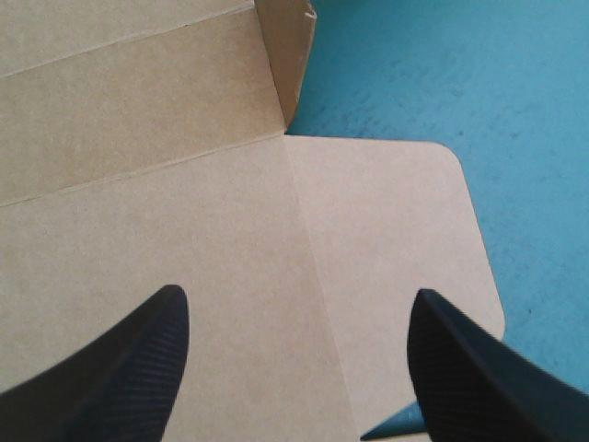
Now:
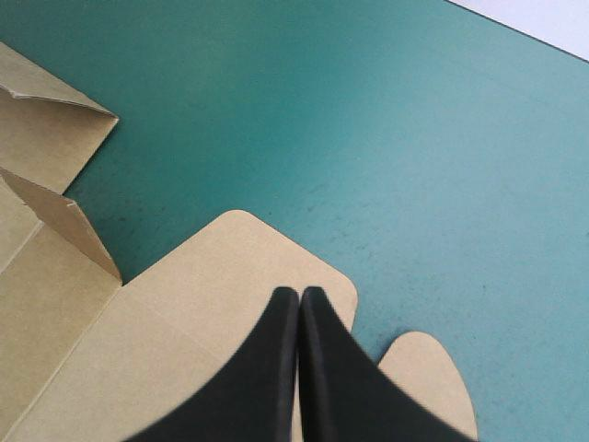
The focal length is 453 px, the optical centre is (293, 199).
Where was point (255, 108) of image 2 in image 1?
out of view
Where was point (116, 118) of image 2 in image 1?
out of view
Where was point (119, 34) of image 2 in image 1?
out of view
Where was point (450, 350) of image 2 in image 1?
out of view
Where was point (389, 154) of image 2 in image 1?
out of view
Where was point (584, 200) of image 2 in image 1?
out of view
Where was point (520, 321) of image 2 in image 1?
out of view
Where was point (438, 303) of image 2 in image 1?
out of view
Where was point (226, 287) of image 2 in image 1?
[399, 217]
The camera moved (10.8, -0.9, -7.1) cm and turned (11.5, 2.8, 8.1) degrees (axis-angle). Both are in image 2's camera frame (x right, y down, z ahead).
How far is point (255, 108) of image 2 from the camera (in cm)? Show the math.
Match in image 1: out of view, so can't triangulate
Depth ≈ 39.4 cm
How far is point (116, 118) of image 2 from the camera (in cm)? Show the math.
Match in image 1: out of view, so can't triangulate
Depth ≈ 39.6 cm
